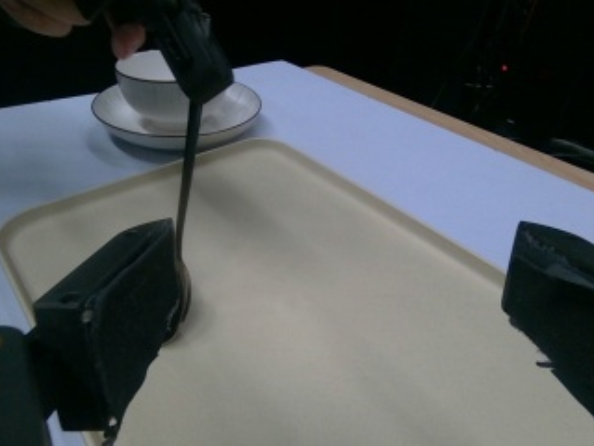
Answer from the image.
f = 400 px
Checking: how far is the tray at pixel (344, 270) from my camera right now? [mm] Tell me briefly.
From the lens, the tray at pixel (344, 270) is about 294 millimeters away.
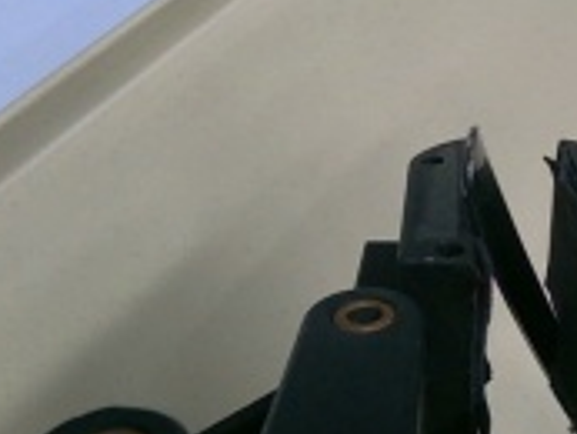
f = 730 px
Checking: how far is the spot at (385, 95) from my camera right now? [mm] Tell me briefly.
From the lens, the spot at (385, 95) is about 202 millimeters away.
